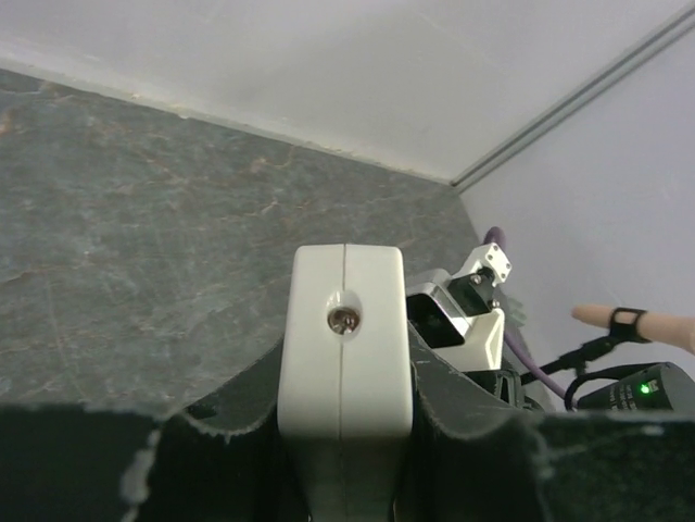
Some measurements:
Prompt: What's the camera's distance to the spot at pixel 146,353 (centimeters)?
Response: 40.4

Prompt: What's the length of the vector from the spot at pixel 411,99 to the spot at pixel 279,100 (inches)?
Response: 8.2

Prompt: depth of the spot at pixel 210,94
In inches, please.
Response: 23.2

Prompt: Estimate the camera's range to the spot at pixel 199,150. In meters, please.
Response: 0.555

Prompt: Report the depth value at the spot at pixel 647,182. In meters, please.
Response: 0.755

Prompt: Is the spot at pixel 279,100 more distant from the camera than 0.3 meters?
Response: yes

